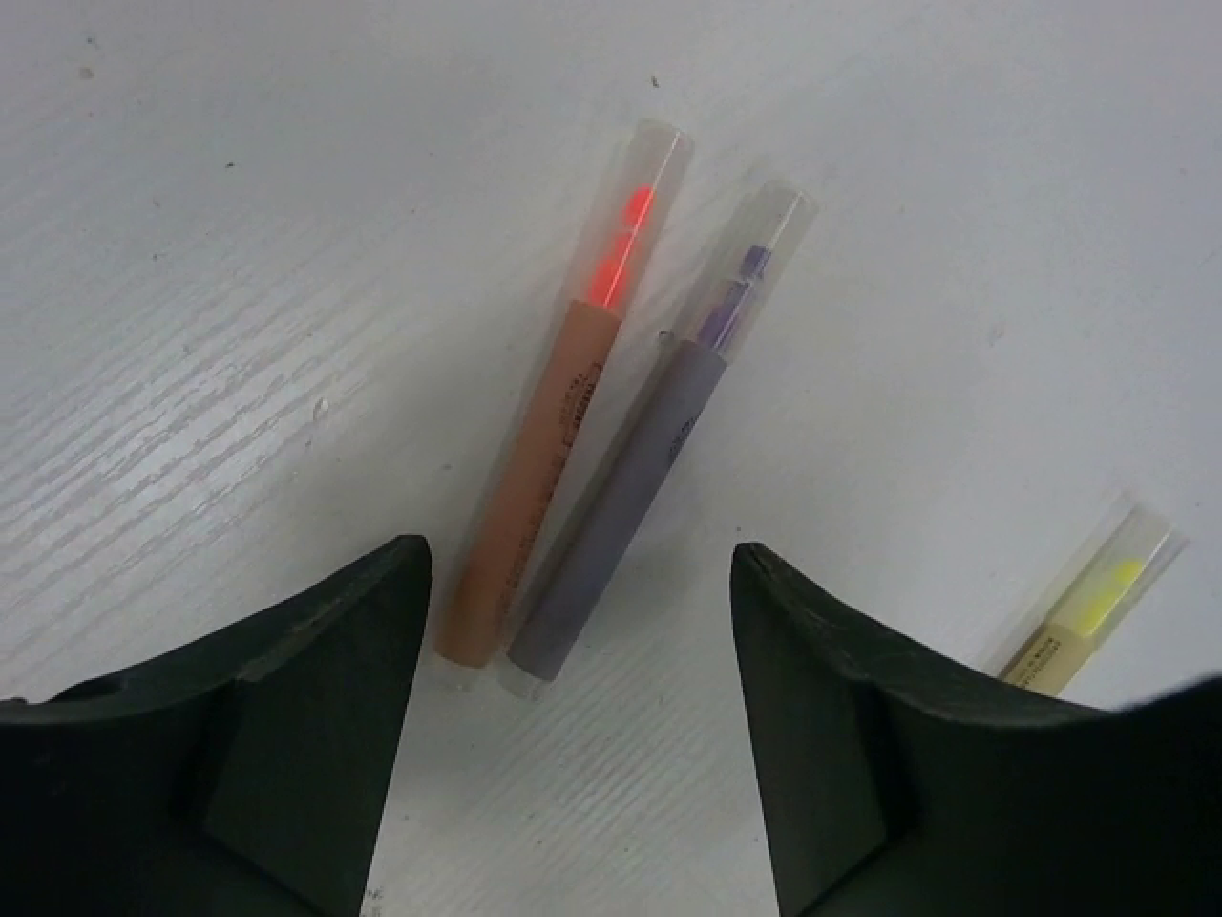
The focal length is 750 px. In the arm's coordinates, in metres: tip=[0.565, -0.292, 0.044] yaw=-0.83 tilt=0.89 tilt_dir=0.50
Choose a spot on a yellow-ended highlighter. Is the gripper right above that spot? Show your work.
Yellow-ended highlighter: pixel (1142, 543)
Where the gripper would land: (567, 550)
Error right in the picture ≈ 0.155 m
Error up in the picture ≈ -0.004 m
Picture right, in the arm's axes = (cos(yaw), sin(yaw)) = (cos(-0.83), sin(-0.83)) = (0.675, -0.738)
Picture up, in the arm's axes = (-sin(yaw), cos(yaw)) = (0.738, 0.675)
Move = error right * picture right + error up * picture up = 0.155 * (0.675, -0.738) + (-0.004) * (0.738, 0.675) = (0.102, -0.117) m
Target = tip + move = (0.565, -0.292) + (0.102, -0.117) = (0.667, -0.409) m
Distance to move = sqrt(0.102^2 + (-0.117)^2) = 0.155 m
Lined up (within 0.02 m)? 0.155 >= 0.02, so no
